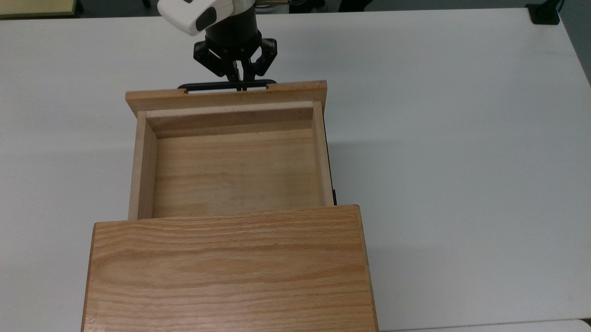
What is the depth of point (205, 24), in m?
0.51
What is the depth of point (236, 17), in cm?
54.4
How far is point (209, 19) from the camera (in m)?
0.51
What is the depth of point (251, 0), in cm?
52.9
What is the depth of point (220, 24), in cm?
54.5
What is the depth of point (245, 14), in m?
0.55
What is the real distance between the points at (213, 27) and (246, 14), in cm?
4.9
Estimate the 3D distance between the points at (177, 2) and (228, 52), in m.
0.12
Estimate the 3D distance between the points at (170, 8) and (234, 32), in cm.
9.1
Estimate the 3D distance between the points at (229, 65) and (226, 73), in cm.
3.1
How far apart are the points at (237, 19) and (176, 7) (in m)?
0.08
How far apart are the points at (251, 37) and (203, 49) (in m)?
0.09
